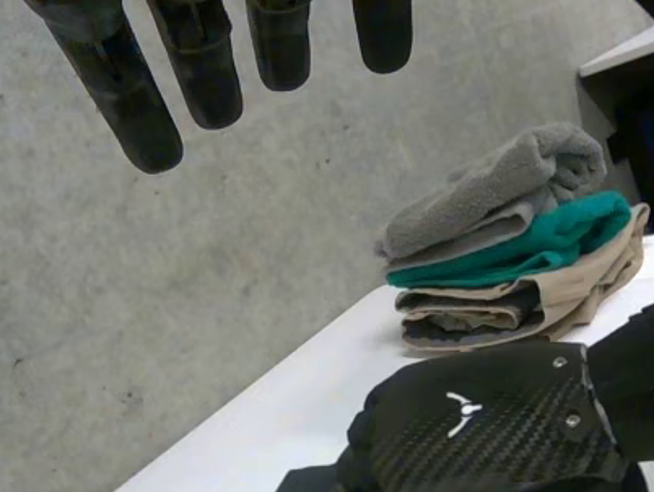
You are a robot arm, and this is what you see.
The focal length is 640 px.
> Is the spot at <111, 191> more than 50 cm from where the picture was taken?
yes
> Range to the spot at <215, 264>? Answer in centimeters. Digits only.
82
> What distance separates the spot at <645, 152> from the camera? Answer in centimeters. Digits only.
181
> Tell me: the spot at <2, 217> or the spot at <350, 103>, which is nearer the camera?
spot at <2, 217>
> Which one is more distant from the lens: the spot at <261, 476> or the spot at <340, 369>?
spot at <340, 369>
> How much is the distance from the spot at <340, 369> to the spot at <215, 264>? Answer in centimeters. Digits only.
21
